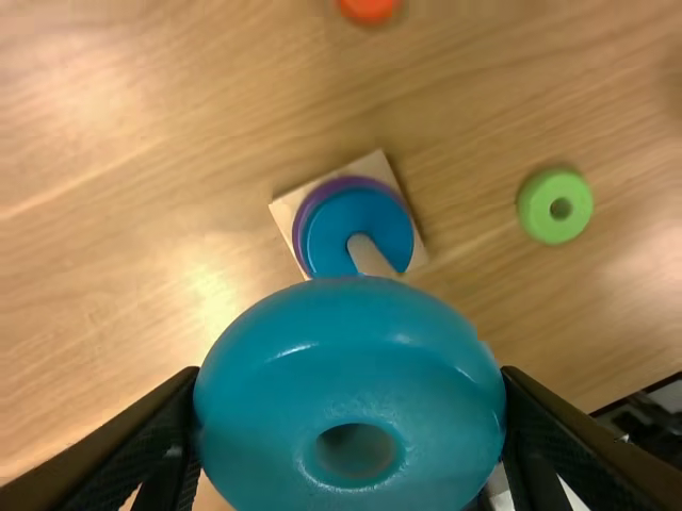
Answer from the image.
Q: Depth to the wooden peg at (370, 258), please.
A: About 20.2 cm from the camera.
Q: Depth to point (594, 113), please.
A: About 30.2 cm from the camera.
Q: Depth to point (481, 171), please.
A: About 30.3 cm from the camera.
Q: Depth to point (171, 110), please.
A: About 27.2 cm from the camera.
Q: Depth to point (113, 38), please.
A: About 25.9 cm from the camera.
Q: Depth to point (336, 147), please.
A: About 28.8 cm from the camera.
